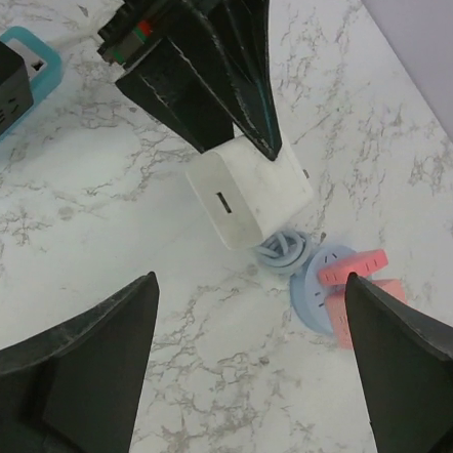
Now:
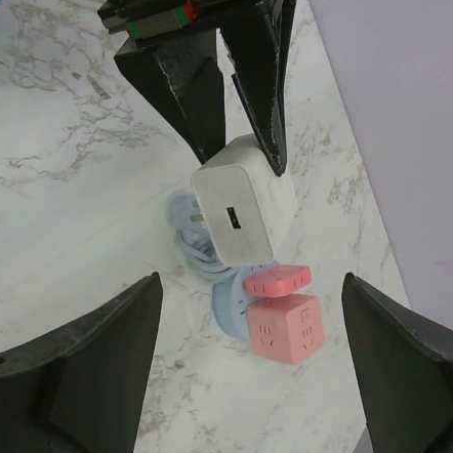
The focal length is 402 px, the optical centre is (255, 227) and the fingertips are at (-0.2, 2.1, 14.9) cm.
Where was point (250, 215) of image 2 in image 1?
[234, 198]
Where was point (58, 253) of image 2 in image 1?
[136, 264]
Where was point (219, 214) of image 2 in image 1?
[213, 201]
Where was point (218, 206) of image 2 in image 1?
[210, 193]
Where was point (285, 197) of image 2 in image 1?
[284, 178]
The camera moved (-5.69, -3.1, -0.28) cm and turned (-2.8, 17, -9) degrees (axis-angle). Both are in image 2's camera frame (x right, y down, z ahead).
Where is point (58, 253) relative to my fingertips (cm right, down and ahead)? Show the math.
In image 1: (136, 264)
Lens distortion: small
Without the rotation = (136, 264) rotated by (2.8, -17, 9) degrees = (-14, 216)
Shift in x = -14 - 58 = -72 px
Pixels from centre = -14 - 255 = -269 px
Depth = (focal length * move right - pixels from centre * move ahead) / shift = (402 * (-5.69) - (-269) * (-0.28)) / (-72) = (-2287.38 - 75.32) / (-72) = -2362.7 / (-72) = 32.8 cm
Right of the camera = (x - centre x) * depth / focal length = (58 - 255) * 32.8 / 402 = -16.1 cm
Down from the camera = (y - centre y) * depth / focal length = (253 - 227) * 32.8 / 402 = 2.1 cm
Offset = (right, down, depth) - fingertips = (-16.1, 2.1, 32.8) - (-0.2, 2.1, 14.9) = (-15.9, 0.0, 17.9) cm
Between the fingers? no
